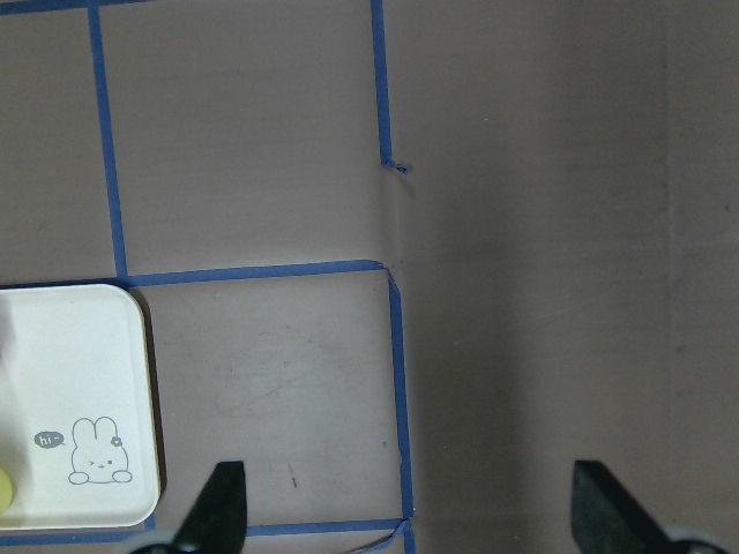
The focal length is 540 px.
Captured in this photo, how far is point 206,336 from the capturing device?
0.482m

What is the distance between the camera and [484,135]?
1.497 ft

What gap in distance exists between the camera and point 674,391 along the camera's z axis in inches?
18.68

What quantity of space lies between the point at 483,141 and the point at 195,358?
0.318 m

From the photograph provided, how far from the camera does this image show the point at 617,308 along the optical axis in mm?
468

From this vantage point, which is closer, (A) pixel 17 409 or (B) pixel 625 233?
(B) pixel 625 233

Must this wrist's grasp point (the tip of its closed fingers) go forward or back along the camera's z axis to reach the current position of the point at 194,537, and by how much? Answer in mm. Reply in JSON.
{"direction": "back", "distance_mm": 50}

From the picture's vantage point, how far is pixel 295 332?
0.479 m

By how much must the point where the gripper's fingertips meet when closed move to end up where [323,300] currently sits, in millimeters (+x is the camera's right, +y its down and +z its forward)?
(-56, -38, 315)

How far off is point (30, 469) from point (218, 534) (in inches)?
19.30

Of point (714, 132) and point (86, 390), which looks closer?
point (714, 132)

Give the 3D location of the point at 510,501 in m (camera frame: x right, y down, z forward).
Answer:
(0.126, 0.203, 0.489)

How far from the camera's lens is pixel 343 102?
0.457 m

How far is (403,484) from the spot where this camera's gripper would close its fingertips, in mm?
355

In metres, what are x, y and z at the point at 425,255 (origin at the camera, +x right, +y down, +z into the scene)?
(0.046, -0.021, 0.468)

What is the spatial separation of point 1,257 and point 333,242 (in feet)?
0.983

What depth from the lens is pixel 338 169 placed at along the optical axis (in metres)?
0.463

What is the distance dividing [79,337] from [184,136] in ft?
0.672

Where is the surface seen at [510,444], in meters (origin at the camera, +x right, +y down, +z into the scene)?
(0.125, 0.150, 0.484)

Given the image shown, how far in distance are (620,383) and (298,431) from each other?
291 mm

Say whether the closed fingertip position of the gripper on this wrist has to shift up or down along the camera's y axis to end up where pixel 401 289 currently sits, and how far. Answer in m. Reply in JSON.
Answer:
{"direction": "up", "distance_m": 0.049}

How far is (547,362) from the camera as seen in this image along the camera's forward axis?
475mm

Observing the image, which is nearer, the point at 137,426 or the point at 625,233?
the point at 625,233

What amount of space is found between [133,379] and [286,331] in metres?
0.147

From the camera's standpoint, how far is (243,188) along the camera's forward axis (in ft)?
1.533
